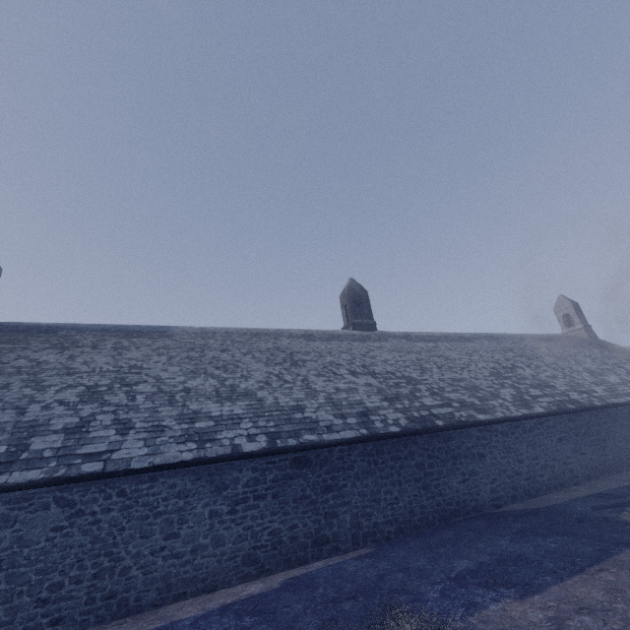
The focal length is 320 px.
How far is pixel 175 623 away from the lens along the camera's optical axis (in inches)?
239

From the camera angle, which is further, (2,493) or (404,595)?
(2,493)

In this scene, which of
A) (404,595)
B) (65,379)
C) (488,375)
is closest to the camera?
(404,595)

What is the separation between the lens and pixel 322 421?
10359 millimetres

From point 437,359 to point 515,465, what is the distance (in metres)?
6.66

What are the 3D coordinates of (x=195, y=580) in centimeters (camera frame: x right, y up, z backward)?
(-275, -609, -723)

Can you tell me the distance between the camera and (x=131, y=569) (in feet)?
22.7

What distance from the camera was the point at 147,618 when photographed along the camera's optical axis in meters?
6.42

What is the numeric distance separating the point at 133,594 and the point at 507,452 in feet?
41.1

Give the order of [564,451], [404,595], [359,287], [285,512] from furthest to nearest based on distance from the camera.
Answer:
[359,287], [564,451], [285,512], [404,595]

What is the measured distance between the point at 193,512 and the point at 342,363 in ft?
28.9

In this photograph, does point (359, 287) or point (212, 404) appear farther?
point (359, 287)

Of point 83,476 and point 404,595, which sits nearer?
point 404,595

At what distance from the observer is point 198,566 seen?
7.35 m

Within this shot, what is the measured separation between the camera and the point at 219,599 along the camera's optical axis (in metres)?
6.82

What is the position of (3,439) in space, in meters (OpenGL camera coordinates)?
(-7.54, -3.01, -7.62)

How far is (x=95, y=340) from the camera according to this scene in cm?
1305

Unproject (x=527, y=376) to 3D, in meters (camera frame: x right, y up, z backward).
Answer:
(11.56, -3.35, -17.17)

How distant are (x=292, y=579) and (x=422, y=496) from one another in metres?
4.84

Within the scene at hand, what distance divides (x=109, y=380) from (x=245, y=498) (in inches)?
241

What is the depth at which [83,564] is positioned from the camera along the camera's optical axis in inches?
262

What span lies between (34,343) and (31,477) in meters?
7.27

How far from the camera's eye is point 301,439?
30.7ft
